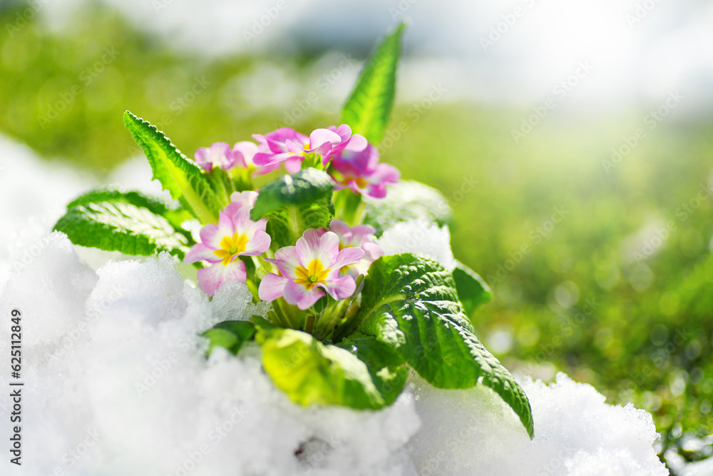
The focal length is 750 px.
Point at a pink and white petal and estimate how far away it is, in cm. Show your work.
Pixel: (221, 275)
Opposite edges: (198, 283), (244, 267)
Size in the image = √((244 - 198)² + (283 - 267)²) = 49 px
Actual size ≈ 1.5 cm
Depth = focal length · actual size / size in the image = 750 · 1.5 / 49 = 23.0 cm
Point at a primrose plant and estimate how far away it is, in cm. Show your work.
Pixel: (311, 254)
Opposite edges: (126, 125), (529, 404)
Size in the image = √((529 - 126)² + (404 - 125)²) = 490 px
Actual size ≈ 15.6 cm
Depth = focal length · actual size / size in the image = 750 · 15.6 / 490 = 23.9 cm
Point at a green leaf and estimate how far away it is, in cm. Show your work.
Pixel: (432, 329)
Opposite edges: (369, 267), (532, 426)
Size in the image = √((532 - 369)² + (426 - 267)²) = 228 px
Actual size ≈ 6.8 cm
Depth = focal length · actual size / size in the image = 750 · 6.8 / 228 = 22.4 cm
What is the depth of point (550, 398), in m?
0.253
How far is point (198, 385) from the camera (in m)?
0.205
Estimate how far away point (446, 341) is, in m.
0.222
